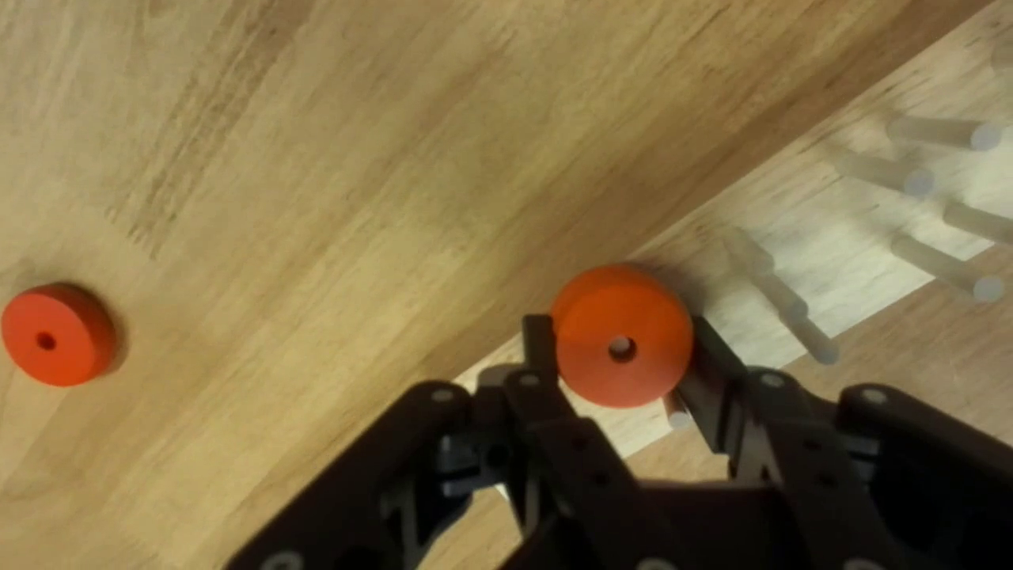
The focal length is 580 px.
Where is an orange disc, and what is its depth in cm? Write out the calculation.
Pixel: (620, 319)
Opposite edges: (557, 344), (692, 327)
Size in pixels = sqrt((692 - 557)^2 + (344 - 327)^2) = 136 px
Real size: about 3.5 cm
Depth = focal length * real size / size in pixels = 580 * 3.5 / 136 = 14.9 cm
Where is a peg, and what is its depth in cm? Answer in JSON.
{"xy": [983, 286], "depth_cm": 14.0}
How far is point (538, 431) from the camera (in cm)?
10.1
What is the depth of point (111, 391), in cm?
21.7
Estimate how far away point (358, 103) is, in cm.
17.3
